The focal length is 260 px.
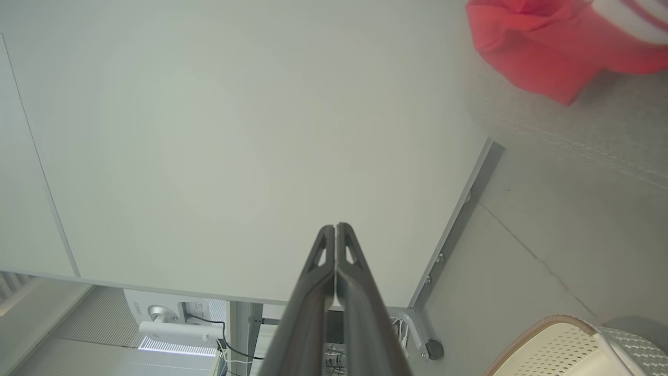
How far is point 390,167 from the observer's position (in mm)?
712

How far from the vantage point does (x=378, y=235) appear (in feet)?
2.684

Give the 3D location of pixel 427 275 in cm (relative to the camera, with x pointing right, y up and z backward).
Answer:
(33.1, -23.8, -91.1)

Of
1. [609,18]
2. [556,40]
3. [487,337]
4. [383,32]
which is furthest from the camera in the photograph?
[487,337]

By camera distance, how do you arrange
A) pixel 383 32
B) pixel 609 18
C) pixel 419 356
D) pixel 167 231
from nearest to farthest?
pixel 609 18 < pixel 383 32 < pixel 167 231 < pixel 419 356

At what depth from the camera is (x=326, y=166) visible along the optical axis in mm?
701

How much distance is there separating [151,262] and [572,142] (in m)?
1.025

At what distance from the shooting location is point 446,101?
2.088 feet

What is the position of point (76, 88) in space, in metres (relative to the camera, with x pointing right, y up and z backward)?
(-0.604, 0.284, -0.573)

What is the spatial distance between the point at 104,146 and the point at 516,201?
106.7 cm

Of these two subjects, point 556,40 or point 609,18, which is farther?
point 556,40

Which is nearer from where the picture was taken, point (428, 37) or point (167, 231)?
point (428, 37)

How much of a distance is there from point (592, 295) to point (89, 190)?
119.7 cm

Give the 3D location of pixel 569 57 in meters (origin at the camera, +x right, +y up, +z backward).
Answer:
(0.138, 0.089, -0.143)

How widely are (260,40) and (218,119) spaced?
207mm

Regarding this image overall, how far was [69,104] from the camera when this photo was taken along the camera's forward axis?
58.9 cm

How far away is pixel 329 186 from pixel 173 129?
42.2 centimetres

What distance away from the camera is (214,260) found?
2.725 ft

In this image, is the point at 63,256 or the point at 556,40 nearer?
the point at 556,40

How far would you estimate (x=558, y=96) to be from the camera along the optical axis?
6.90 inches

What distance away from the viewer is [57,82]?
56.4 cm

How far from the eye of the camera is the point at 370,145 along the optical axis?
681 mm

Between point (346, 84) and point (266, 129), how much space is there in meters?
0.227
